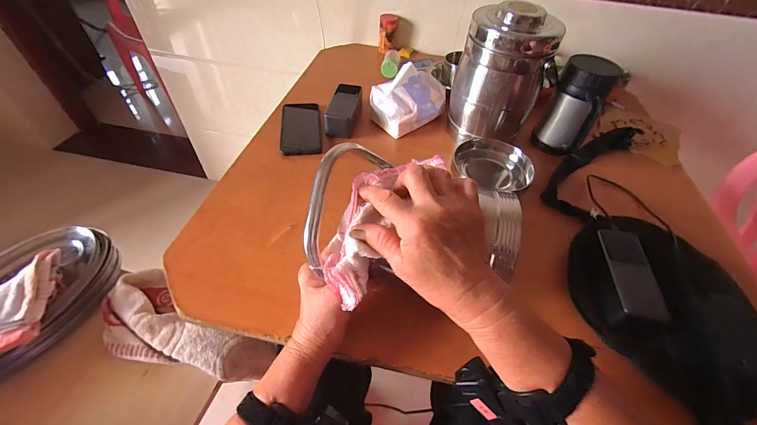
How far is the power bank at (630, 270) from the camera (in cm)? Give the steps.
Edge pixels: (619, 230), (647, 320)
Physical size parallel to the image plane ~ 12.5 cm
Apparent size = sqrt((647 - 619)**2 + (320 - 230)**2) = 94 px
Focal length ~ 320 px
Distance = focal length * physical size / apparent size = 320 * 12.5 / 94 = 42.6 cm
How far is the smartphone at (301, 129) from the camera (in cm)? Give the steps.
Edge pixels: (301, 103), (301, 155)
Physical size parallel to the image plane ~ 10.5 cm
Apparent size = 155 - 103 = 52 px
Distance = focal length * physical size / apparent size = 320 * 10.5 / 52 = 64.6 cm
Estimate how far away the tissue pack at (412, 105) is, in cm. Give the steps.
Edge pixels: (375, 122), (437, 79)
Physical size parallel to the image plane ~ 15.8 cm
Apparent size = sqrt((437 - 375)**2 + (122 - 79)**2) = 75 px
Distance = focal length * physical size / apparent size = 320 * 15.8 / 75 = 67.4 cm
